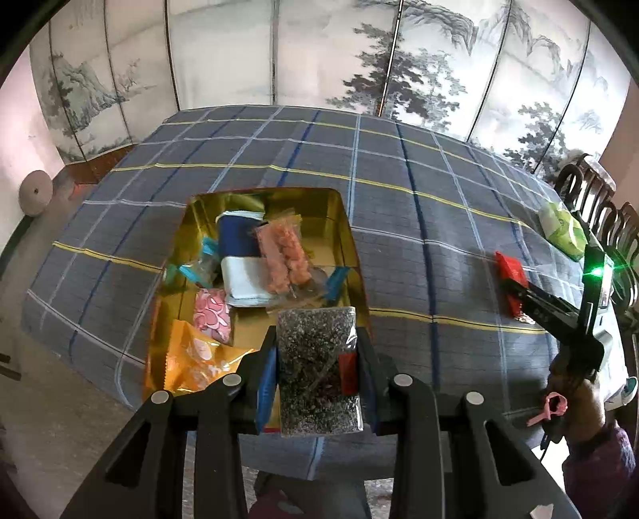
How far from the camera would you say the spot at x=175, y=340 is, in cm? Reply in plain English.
Measured from the camera, the spot at x=175, y=340 is 16.5cm away.

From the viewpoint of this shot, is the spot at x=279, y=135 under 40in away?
Yes

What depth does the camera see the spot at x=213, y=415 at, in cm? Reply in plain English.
Seen from the camera, the spot at x=213, y=415 lies at a depth of 5.7cm.

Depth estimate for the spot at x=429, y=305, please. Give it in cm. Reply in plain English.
The camera is separated from the spot at x=429, y=305 by 25.0cm.

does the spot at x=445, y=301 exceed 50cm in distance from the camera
No

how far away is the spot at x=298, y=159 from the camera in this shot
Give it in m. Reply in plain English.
From where the picture was taken, the spot at x=298, y=159 is about 0.394m away.

